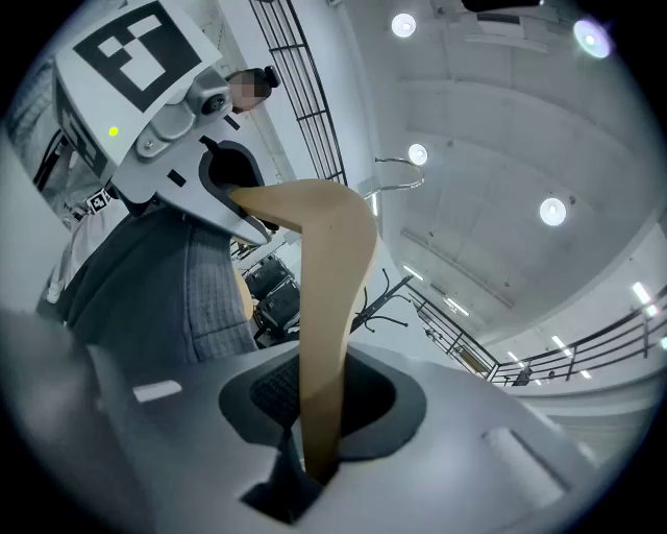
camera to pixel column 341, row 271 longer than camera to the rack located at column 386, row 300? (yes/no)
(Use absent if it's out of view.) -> no
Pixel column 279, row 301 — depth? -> 3.12 m
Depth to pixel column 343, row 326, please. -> 0.09 m
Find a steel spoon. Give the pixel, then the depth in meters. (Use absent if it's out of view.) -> absent
